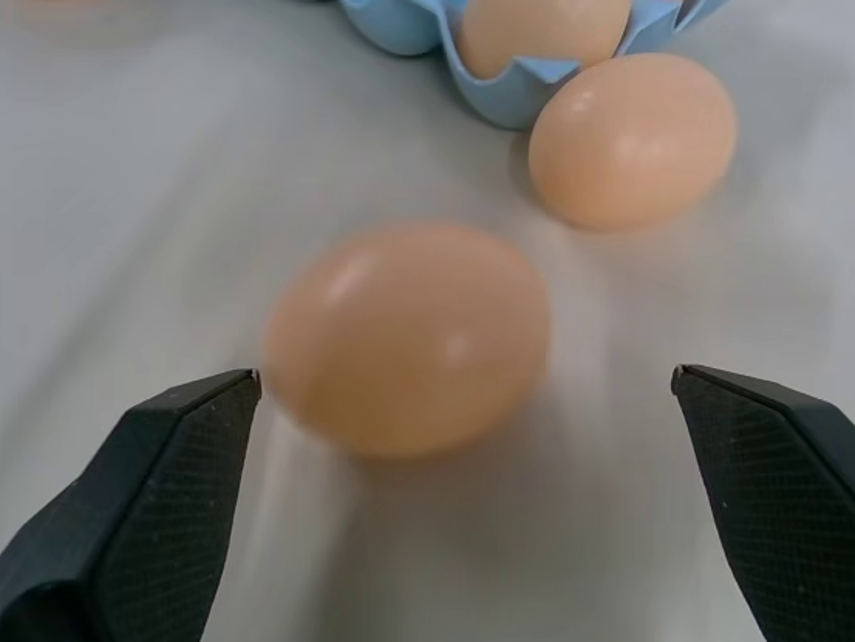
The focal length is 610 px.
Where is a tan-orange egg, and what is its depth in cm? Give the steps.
Pixel: (634, 141)
Endpoints: (529, 159), (736, 123)
Size in the image = sqrt((736 - 529)^2 + (159 - 123)^2) = 210 px
Real size: about 4.7 cm
Distance from the camera = focal length * real size / size in the image = 610 * 4.7 / 210 = 13.7 cm
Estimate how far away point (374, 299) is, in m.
0.103
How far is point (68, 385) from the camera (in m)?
0.126
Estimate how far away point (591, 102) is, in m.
0.132
